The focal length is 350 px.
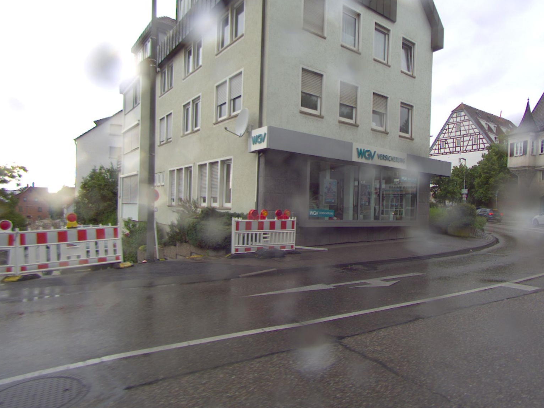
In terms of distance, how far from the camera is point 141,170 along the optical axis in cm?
2170

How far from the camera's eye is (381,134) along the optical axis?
14746mm

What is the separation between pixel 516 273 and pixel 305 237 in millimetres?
6359

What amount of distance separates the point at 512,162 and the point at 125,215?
128 ft

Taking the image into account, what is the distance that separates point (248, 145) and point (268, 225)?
110 inches

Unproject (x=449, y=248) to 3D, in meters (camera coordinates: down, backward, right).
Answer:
(1.58, -12.60, 6.57)

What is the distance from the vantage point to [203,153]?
49.7ft

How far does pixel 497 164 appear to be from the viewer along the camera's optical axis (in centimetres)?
5223

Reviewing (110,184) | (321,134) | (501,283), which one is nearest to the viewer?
(501,283)

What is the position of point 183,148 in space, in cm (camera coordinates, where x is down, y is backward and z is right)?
(-257, -1714, -429)

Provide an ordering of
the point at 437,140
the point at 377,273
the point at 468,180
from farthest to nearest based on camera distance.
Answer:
1. the point at 437,140
2. the point at 468,180
3. the point at 377,273

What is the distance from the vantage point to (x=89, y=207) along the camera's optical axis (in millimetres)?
34437

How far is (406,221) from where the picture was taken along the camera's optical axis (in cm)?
1523

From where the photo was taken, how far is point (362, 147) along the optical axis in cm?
1303

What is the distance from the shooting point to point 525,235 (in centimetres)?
3725

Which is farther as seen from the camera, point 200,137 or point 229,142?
point 200,137

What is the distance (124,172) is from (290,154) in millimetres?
16155

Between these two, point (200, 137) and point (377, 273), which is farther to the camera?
point (200, 137)

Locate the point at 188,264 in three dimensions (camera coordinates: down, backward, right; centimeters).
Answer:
(145, -876, -206)

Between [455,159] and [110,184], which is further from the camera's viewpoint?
[455,159]

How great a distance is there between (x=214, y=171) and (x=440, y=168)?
1055cm

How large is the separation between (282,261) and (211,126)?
6.77 m

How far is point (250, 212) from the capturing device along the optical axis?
10350 millimetres
